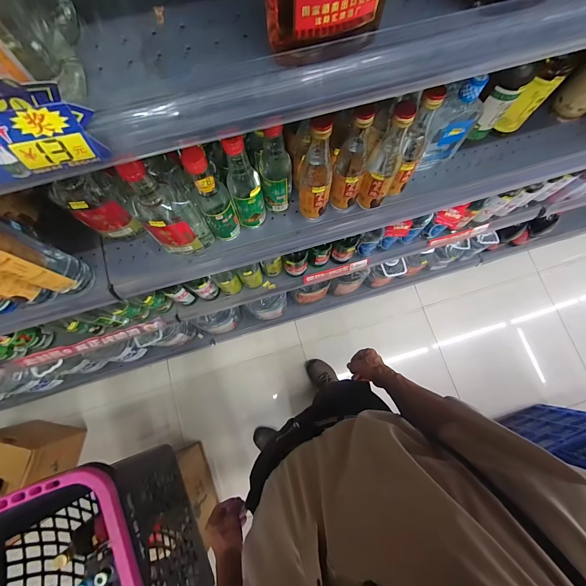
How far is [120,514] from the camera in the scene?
0.567m

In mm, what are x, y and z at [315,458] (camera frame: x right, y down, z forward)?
(28, 202, 363)

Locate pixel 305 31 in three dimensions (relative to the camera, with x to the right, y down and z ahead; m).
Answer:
(0.009, -0.195, 0.221)

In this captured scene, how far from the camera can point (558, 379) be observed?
1.348m

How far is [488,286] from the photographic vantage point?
1.705m

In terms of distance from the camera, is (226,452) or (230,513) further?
(226,452)

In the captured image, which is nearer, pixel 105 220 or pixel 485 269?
pixel 105 220

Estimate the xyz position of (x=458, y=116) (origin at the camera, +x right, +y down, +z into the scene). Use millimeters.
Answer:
(279, -298, 501)

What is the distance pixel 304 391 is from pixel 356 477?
105.1cm

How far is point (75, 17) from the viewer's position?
252mm

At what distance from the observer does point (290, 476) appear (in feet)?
1.181

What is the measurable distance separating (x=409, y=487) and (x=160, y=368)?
51.68 inches

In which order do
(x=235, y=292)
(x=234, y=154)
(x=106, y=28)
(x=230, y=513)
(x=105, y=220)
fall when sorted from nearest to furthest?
(x=106, y=28) < (x=234, y=154) < (x=105, y=220) < (x=230, y=513) < (x=235, y=292)

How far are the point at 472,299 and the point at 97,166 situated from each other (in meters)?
2.035

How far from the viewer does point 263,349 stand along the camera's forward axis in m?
1.366

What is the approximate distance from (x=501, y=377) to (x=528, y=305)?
0.402m

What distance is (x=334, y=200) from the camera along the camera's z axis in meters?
0.562

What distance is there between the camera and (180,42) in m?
0.253

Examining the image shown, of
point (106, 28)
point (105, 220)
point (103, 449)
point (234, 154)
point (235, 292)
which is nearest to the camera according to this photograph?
point (106, 28)

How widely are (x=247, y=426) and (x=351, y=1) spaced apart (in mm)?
1338

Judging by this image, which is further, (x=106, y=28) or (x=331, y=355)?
(x=331, y=355)

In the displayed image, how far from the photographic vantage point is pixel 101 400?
129.9 cm

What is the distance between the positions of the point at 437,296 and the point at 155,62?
209.1 cm
